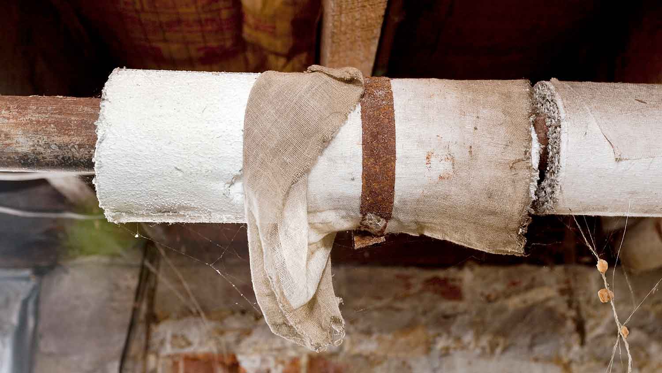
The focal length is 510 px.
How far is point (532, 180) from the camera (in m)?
0.404
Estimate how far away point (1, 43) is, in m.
0.570
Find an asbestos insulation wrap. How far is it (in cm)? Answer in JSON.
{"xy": [320, 169], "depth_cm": 39.0}
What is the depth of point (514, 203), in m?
0.401
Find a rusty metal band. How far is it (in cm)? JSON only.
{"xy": [377, 155], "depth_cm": 38.9}
